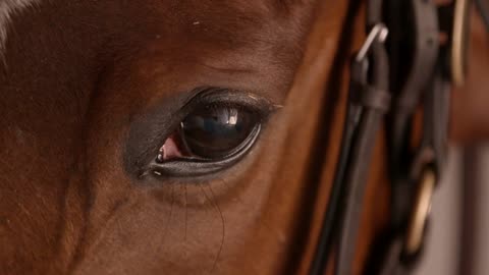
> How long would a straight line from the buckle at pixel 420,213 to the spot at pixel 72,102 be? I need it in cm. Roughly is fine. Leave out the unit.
18
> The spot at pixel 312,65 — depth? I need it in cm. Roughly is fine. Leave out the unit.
42
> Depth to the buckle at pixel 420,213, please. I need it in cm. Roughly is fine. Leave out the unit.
45
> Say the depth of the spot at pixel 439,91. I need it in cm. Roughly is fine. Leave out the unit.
45
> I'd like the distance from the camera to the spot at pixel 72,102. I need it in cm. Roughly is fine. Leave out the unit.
37
